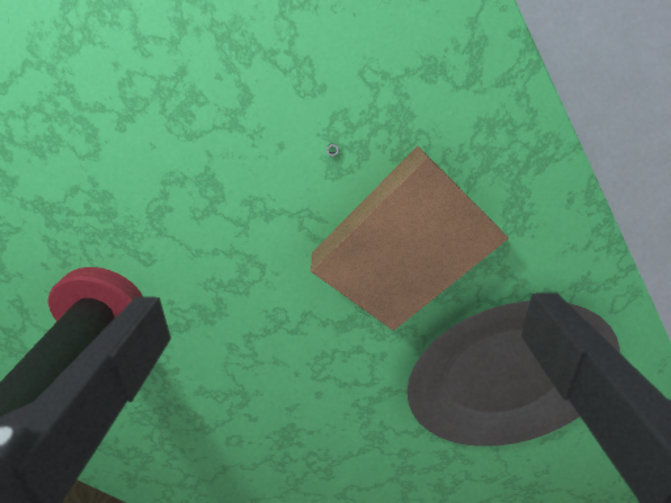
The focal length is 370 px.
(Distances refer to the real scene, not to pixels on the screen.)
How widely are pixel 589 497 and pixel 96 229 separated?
841 mm

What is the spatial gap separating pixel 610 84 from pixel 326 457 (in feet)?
3.353

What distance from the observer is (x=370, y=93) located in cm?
30.5

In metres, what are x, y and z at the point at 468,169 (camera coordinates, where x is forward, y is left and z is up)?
(0.339, -0.122, 0.075)

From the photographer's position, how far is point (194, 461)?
55.0 cm

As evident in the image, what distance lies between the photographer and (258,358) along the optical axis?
0.449 meters

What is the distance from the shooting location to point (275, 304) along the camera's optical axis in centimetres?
41.0

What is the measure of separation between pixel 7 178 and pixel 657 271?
1.541 metres

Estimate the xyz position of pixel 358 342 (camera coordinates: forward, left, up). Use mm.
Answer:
(441, -27, -108)

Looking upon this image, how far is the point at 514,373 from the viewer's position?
0.470 metres

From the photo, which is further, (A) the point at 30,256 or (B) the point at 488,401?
(B) the point at 488,401

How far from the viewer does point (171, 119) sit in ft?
1.018

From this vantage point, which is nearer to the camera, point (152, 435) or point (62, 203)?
point (62, 203)

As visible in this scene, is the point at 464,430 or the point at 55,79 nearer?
the point at 55,79

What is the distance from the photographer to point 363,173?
0.338 meters

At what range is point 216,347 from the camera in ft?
1.440

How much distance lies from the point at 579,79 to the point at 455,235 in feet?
2.678
